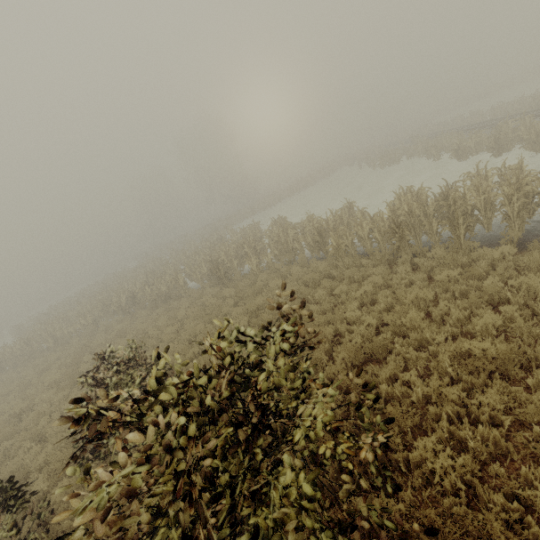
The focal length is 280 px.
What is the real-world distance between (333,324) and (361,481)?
19.6ft

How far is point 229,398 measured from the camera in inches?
124

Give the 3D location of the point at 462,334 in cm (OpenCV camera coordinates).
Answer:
(431, 143, 629)

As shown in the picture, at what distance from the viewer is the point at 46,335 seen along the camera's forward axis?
69.2ft

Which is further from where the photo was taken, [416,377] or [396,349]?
[396,349]

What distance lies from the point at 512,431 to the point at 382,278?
221 inches

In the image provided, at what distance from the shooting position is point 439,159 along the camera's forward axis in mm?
22908

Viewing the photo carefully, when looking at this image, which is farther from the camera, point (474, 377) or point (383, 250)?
point (383, 250)

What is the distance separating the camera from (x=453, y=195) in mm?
9773

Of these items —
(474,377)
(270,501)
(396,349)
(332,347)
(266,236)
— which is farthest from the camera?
(266,236)

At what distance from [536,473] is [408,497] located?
5.26 ft

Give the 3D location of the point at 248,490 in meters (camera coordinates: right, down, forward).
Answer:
(-0.20, 2.06, 2.68)

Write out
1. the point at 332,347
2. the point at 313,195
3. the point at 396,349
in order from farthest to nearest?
the point at 313,195 > the point at 332,347 > the point at 396,349

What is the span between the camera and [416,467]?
434cm

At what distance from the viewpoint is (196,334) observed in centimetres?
1223

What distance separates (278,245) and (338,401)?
11.0 metres

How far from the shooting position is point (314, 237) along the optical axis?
14492mm

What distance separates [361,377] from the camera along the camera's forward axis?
20.0 feet

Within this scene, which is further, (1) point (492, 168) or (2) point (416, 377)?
(1) point (492, 168)

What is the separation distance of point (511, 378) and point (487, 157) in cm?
1981

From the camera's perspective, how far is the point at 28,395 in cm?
1413
